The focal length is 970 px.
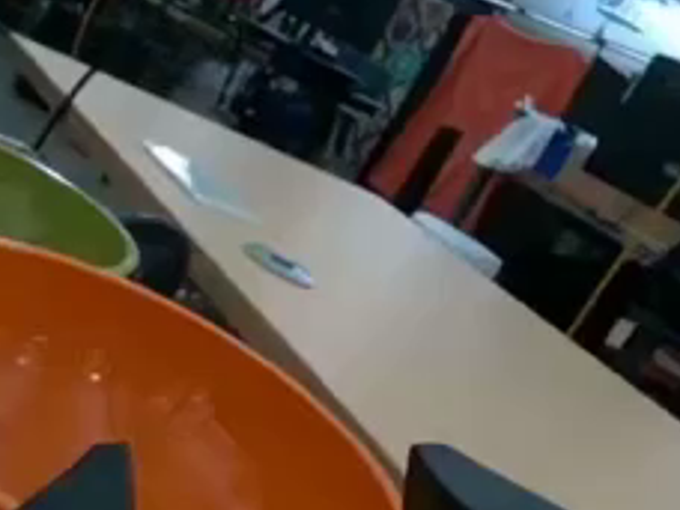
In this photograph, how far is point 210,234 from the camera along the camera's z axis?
2.790ft

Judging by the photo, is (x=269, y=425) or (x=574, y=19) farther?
(x=574, y=19)

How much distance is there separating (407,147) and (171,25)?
120.0 cm

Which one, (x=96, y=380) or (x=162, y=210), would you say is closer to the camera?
(x=96, y=380)

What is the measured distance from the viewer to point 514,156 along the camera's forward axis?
11.760ft

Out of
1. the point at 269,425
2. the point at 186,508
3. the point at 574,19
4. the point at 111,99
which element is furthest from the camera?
the point at 574,19

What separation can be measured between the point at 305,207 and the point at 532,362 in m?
0.333

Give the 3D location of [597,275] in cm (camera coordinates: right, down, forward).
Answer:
(75.2, 7.0, 308.6)

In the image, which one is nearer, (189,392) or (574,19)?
(189,392)

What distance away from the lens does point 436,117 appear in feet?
14.358

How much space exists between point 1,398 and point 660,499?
2.057 feet

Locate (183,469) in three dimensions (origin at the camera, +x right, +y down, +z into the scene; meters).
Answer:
(-0.066, 0.091, 0.404)

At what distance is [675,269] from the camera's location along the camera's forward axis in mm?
2892

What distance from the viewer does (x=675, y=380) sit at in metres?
3.117

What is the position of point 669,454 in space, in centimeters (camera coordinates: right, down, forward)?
(32.5, 20.3, 103.4)

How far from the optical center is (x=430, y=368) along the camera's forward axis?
0.835 meters

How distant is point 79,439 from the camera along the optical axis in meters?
0.394

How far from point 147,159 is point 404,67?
363.6 cm

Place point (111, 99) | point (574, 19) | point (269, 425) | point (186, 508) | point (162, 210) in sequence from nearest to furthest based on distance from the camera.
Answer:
point (186, 508), point (269, 425), point (162, 210), point (111, 99), point (574, 19)

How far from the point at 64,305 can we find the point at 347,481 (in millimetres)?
140

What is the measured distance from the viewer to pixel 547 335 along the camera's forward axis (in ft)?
4.323

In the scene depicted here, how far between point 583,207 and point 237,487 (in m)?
2.926

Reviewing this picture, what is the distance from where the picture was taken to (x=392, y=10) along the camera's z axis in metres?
4.425
